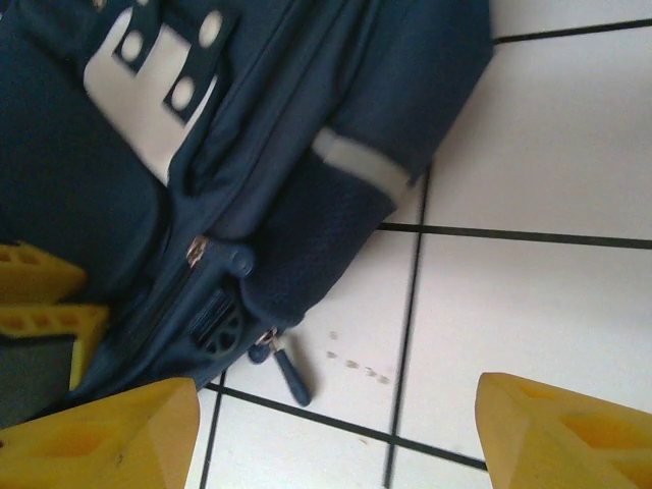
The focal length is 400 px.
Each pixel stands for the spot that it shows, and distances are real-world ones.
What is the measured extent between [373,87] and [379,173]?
0.036m

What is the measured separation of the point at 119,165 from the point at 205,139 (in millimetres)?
63

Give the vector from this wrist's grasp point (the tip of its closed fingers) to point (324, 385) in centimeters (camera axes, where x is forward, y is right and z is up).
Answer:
(11.0, -0.3, -3.5)

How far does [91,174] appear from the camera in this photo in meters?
0.229

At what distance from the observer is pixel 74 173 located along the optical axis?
0.233 m

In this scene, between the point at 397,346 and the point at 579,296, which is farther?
the point at 397,346

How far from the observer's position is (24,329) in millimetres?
166

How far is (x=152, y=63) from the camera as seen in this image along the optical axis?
0.714 feet

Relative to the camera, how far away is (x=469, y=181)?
19.4 cm

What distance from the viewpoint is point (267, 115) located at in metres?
0.181

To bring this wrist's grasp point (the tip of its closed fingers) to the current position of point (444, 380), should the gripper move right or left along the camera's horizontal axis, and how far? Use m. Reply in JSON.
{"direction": "right", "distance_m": 0.052}

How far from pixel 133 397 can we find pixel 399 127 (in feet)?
0.437

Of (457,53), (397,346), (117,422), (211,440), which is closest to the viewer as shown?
(117,422)

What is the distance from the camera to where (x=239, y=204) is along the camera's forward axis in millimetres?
181

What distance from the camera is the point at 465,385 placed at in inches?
6.98

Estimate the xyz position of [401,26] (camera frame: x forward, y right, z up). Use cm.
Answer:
(16.0, 3.1, 8.9)

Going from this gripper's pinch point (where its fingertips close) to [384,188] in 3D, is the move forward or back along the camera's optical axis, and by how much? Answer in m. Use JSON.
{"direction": "forward", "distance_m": 0.074}

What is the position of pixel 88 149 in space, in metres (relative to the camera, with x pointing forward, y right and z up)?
(0.232, -0.138, 0.058)

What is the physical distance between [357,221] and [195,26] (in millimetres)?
136

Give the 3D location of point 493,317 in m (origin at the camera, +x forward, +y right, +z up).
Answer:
(0.178, 0.075, -0.030)

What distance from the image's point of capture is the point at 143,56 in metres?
0.222

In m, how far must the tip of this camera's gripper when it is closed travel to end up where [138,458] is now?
0.043

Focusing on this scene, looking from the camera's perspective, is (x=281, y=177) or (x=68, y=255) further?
(x=68, y=255)

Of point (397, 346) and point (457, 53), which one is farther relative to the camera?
point (397, 346)

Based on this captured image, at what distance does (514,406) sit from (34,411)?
0.675 ft

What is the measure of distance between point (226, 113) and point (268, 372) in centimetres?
13.3

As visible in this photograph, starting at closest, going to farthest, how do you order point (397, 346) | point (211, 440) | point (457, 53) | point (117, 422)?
point (117, 422) → point (457, 53) → point (397, 346) → point (211, 440)
